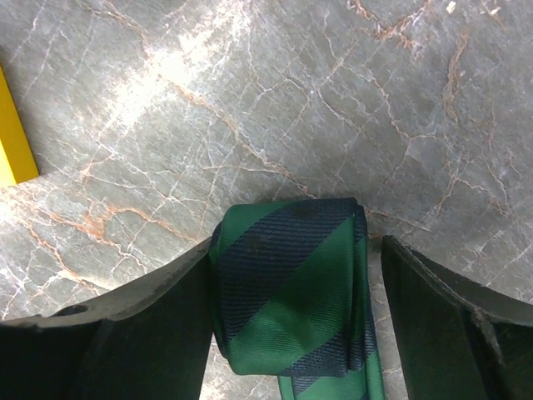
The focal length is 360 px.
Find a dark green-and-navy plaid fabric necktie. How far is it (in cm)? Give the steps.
Location: (291, 308)
Opposite edges: (213, 309), (369, 298)
Span in pixels = √((369 - 213)² + (309 - 298)²) = 156 px
Physical span ≈ 5.1 cm
Distance = focal length × physical span / span in pixels = 360 × 5.1 / 156 = 11.8 cm
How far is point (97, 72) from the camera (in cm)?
13.3
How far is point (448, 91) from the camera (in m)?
0.135
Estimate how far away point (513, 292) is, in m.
0.161
